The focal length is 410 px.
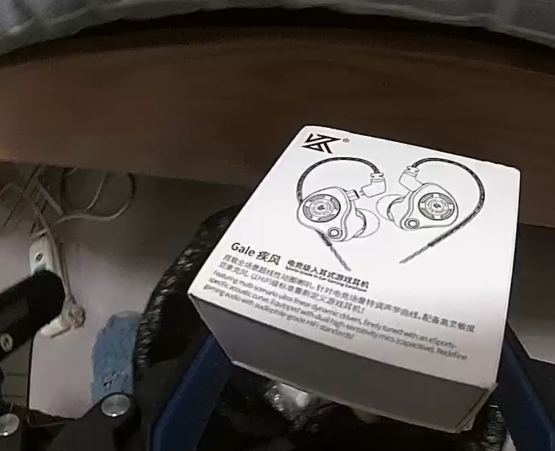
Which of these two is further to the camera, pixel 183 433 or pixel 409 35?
pixel 409 35

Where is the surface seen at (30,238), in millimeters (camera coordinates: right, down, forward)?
(-488, 26, 703)

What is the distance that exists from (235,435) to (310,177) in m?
0.338

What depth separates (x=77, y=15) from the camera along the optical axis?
0.140 m

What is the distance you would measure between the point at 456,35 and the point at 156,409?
158 millimetres

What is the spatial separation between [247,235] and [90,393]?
630 mm

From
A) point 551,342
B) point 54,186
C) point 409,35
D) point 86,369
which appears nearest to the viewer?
point 409,35

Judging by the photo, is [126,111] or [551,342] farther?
[551,342]

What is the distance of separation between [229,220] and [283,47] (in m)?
0.172

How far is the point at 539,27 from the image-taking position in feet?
0.310

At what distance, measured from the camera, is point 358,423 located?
1.440 ft

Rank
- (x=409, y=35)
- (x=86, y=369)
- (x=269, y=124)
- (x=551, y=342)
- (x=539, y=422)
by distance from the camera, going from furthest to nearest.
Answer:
(x=86, y=369)
(x=551, y=342)
(x=269, y=124)
(x=409, y=35)
(x=539, y=422)

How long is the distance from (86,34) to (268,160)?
5.72 inches

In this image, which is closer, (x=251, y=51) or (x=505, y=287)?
(x=505, y=287)

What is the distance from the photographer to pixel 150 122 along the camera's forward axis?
262 mm

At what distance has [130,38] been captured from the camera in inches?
7.32

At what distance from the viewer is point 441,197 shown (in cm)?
10.0

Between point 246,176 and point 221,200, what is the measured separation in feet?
1.035

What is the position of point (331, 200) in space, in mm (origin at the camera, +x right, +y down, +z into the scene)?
(14, -6, 104)

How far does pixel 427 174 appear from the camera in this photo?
0.348 feet

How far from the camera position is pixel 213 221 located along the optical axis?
0.326 metres

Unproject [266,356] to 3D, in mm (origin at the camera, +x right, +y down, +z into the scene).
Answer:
(-3, 33, 100)

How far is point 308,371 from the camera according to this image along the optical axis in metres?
0.096
